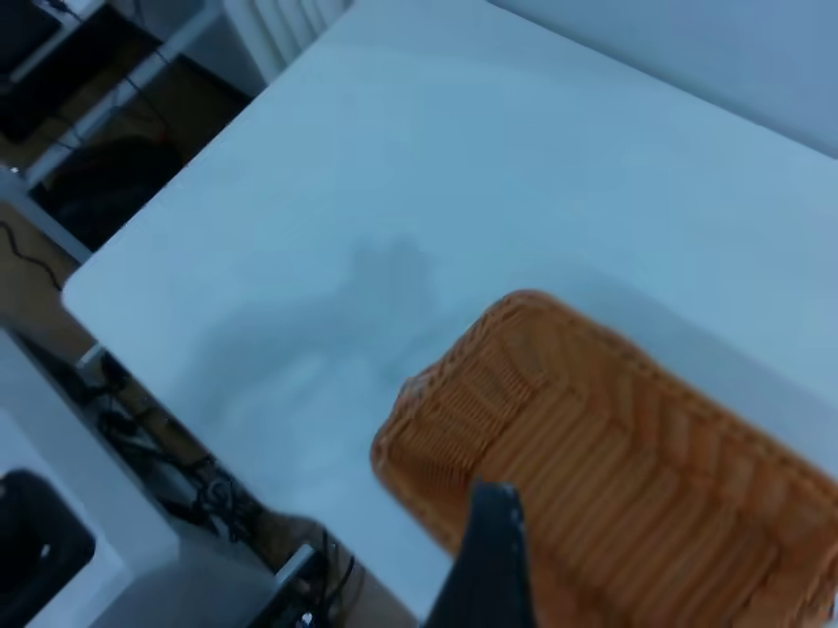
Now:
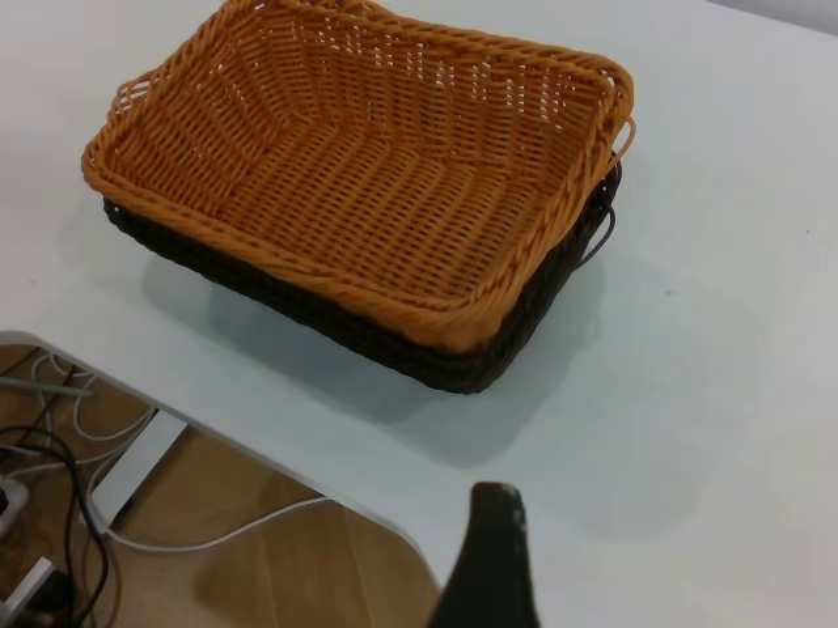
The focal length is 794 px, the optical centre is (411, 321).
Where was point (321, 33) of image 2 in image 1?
[580, 338]
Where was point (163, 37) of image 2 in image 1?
[445, 230]
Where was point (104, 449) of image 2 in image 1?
hidden
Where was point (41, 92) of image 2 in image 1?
[342, 277]
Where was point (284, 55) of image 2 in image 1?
[545, 339]
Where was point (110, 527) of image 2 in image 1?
hidden
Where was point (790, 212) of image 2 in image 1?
out of view
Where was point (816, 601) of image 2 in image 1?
out of view
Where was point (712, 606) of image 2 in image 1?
out of view
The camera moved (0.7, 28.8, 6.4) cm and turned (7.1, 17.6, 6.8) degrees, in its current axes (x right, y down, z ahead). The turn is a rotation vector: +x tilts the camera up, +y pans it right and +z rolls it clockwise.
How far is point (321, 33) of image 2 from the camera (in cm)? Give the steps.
Match in image 1: (580, 338)
Lens distortion: small
Without the rotation = (580, 338) rotated by (-7.1, -17.6, -6.8) degrees = (341, 431)
Disparity in y = 431 - 33 = 398 px
Pixels from centre = 431 - 321 = 110 px
Depth = (focal length × move down - pixels from centre × move ahead) / disparity = (794 × 28.8 - 110 × 6.4) / 398 = (22867.2 - 704) / 398 = 22163.2 / 398 = 55.7 cm
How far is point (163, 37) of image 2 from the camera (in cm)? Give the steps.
Match in image 1: (445, 230)
Lens distortion: small
Without the rotation = (445, 230) rotated by (-7.1, -17.6, -6.8) degrees = (191, 339)
Disparity in y = 339 - 37 = 302 px
Pixels from centre = 339 - 321 = 18 px
Depth = (focal length × move down - pixels from centre × move ahead) / disparity = (794 × 28.8 - 18 × 6.4) / 302 = (22867.2 - 115.2) / 302 = 22752 / 302 = 75.3 cm
